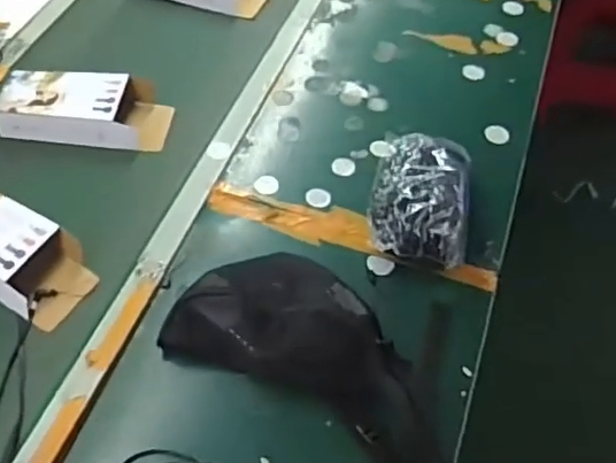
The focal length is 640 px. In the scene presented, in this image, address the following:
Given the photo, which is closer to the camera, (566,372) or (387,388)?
(387,388)

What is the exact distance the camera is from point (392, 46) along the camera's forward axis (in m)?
1.107

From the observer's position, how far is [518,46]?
43.56 inches

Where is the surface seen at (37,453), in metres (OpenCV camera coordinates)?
(-0.290, 0.238, 0.670)

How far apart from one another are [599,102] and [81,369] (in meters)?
1.613

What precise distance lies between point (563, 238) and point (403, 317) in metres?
1.094

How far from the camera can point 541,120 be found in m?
1.850

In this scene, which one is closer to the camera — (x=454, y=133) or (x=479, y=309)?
(x=479, y=309)

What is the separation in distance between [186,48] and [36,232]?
1.488 feet

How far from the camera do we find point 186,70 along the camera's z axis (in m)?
1.054

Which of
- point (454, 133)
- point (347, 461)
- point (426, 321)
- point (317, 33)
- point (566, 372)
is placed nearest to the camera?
point (347, 461)

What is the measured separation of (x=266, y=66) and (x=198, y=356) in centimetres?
52.9

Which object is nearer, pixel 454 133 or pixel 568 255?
pixel 454 133

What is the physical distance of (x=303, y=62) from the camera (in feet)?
3.520

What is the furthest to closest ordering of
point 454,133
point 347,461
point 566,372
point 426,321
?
point 566,372 → point 454,133 → point 426,321 → point 347,461

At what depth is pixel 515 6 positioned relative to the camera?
1.165 metres

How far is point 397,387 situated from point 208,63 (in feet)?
2.084

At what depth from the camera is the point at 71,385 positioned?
0.719m

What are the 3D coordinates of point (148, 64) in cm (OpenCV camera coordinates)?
(-26.6, -27.8, 106.0)

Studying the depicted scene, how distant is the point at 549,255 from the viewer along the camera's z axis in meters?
1.739

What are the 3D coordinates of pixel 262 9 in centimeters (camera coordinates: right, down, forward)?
(-8.1, -39.2, 113.7)

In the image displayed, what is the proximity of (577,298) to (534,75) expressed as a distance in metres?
0.802

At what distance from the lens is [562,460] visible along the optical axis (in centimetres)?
159.4
